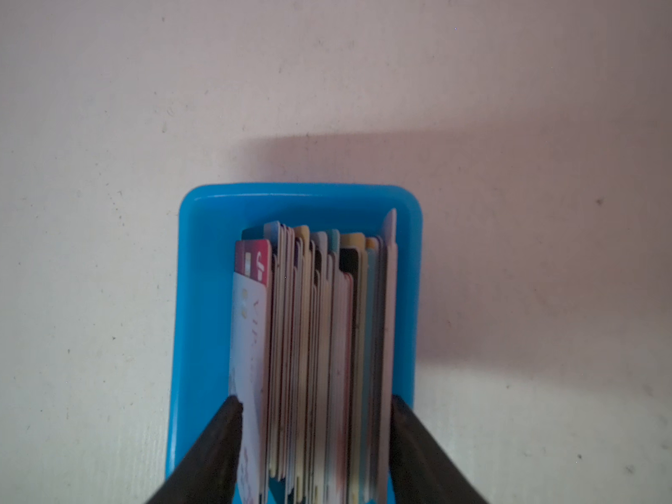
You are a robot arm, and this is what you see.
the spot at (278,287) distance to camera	96 mm
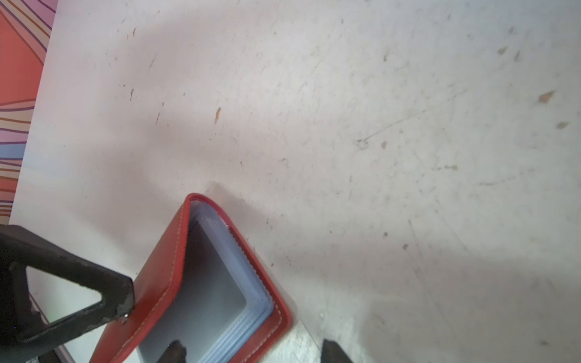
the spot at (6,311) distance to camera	109 mm
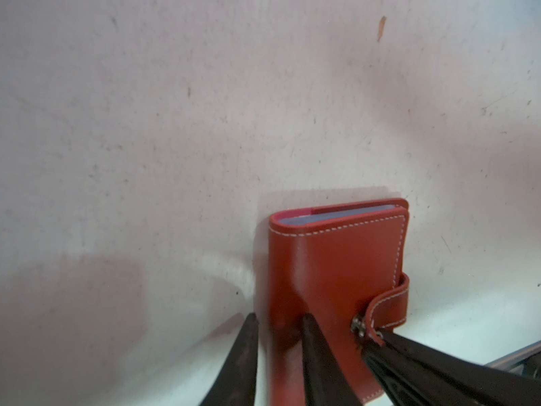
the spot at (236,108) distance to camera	82 mm
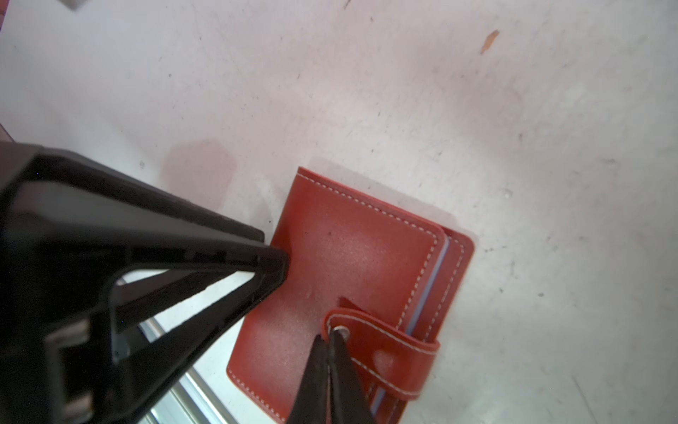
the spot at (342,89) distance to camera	119 mm
